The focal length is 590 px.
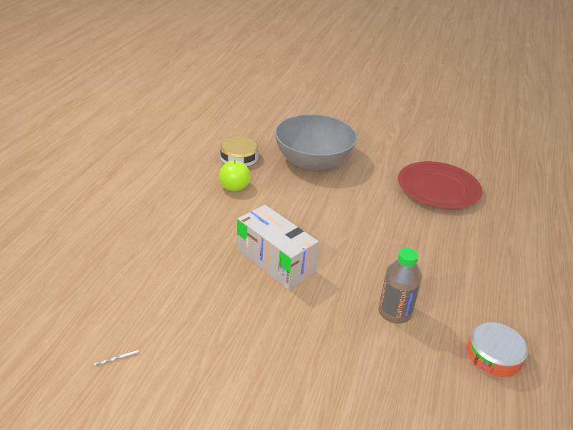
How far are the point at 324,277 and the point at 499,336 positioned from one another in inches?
11.88

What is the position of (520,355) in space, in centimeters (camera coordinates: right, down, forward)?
(34.6, 20.9, 87.7)

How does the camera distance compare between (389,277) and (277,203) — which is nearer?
(389,277)

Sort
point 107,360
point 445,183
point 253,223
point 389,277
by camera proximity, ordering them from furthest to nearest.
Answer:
point 445,183, point 253,223, point 389,277, point 107,360

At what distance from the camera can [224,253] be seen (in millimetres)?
1075

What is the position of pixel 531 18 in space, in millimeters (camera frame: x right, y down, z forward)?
(927, -742, 2242)

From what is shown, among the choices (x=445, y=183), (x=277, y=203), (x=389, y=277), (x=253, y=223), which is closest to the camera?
(x=389, y=277)

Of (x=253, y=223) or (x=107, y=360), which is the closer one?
(x=107, y=360)

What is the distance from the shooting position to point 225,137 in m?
1.408

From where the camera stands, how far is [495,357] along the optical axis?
0.872m

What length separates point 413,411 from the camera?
2.724ft

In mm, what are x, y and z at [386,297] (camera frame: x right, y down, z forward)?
(159, 131, 944)

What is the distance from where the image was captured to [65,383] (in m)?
0.836

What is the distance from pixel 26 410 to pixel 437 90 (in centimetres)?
133.2

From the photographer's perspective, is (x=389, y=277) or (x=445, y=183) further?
(x=445, y=183)

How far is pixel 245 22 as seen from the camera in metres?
2.037

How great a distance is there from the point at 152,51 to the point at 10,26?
1.634 ft

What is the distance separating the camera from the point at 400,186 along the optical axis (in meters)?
1.255

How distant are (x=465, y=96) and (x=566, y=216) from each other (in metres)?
0.555

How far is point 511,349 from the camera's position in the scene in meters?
0.885

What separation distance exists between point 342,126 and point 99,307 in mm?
688

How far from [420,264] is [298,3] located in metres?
1.462

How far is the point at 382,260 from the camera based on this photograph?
1084 millimetres
